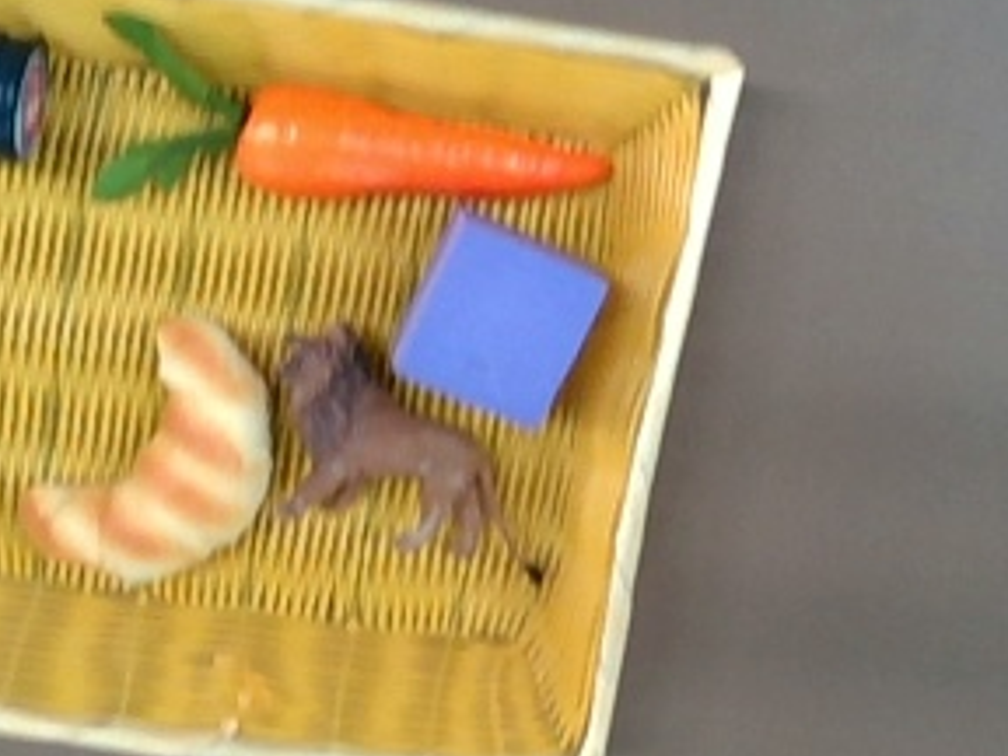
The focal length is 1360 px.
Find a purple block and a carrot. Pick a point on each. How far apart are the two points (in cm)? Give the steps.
Purple block: pixel (505, 306), depth ~ 49.6 cm
Carrot: pixel (316, 145), depth ~ 50.8 cm
Gap across the image ~ 9.4 cm
Depth gap = 50.8 - 49.6 = 1.2 cm
Distance = sqrt(gap across the image**2 + depth gap**2) = sqrt(9.4**2 + 1.2**2) = 9.5 cm
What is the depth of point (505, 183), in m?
0.526
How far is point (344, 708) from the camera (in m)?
0.547
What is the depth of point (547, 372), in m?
0.501
